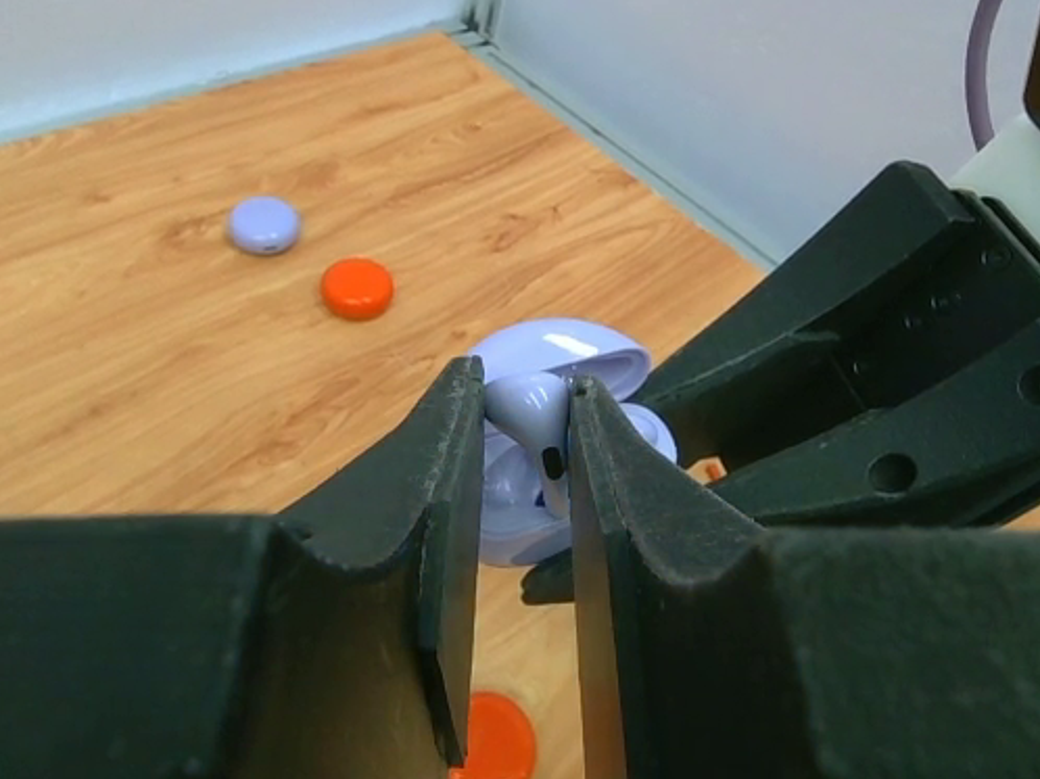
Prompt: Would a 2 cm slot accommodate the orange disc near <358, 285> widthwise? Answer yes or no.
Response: No

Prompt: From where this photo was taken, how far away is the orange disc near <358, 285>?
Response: 55.2 cm

